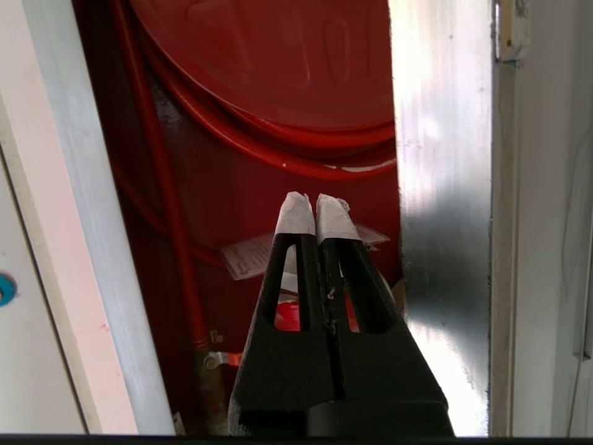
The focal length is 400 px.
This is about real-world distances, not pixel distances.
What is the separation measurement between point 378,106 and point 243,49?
0.16 m

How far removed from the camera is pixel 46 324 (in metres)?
0.57

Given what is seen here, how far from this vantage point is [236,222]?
0.58m

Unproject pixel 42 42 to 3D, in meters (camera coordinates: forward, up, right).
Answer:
(0.316, 0.147, -0.209)

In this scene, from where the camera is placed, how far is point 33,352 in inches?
22.56

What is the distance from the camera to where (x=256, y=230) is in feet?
1.93

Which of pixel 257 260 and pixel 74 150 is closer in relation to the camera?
pixel 74 150

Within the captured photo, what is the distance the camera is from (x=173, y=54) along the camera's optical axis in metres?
0.41

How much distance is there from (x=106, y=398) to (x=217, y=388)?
0.18m

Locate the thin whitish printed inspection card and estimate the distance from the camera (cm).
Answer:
(252, 255), 50.8 cm

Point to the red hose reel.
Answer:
[278, 68]

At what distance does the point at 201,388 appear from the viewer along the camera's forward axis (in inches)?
21.22

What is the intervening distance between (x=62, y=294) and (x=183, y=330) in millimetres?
186

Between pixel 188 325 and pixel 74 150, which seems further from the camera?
pixel 188 325

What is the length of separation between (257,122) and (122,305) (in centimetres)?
24.2

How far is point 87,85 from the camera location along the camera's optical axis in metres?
0.34

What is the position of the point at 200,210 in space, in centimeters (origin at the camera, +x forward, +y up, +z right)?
(55.2, 1.7, -13.5)

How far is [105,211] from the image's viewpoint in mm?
367
